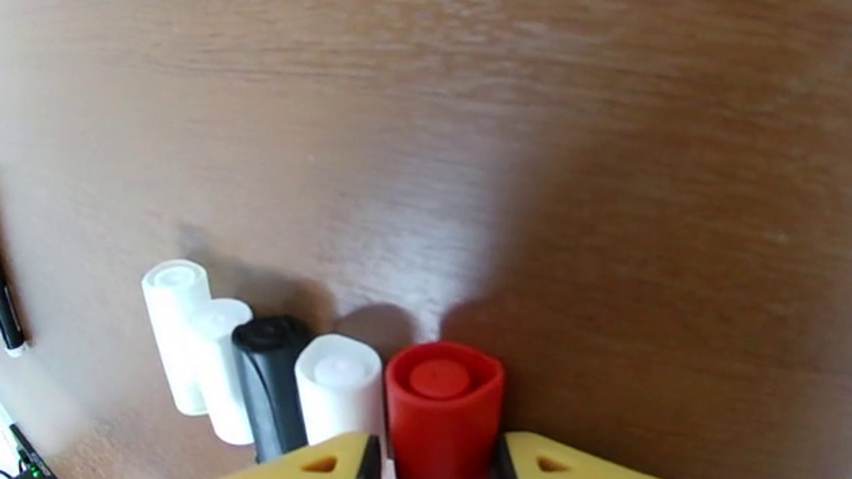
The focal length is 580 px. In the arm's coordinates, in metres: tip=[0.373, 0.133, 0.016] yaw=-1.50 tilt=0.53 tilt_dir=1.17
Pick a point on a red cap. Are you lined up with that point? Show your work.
Red cap: pixel (444, 414)
Going straight down, the gripper lands at: (465, 441)
Gap right in the picture ≈ 0.002 m
Gap up in the picture ≈ 0.015 m
Picture right, in the arm's axes = (cos(yaw), sin(yaw)) = (cos(-1.50), sin(-1.50)) = (0.071, -0.997)
Picture up, in the arm's axes = (-sin(yaw), cos(yaw)) = (0.997, 0.071)
Move = gap right · picture right + gap up · picture up = 0.002 · (0.071, -0.997) + 0.015 · (0.997, 0.071) = (0.015, -0.001) m
New position = tip + move = (0.373, 0.133) + (0.015, -0.001) = (0.388, 0.132) m
Length of the move = √(0.015² + (-0.001)²) = 0.015 m
Lined up (within 0.02 m)? 0.015 < 0.02, so yes
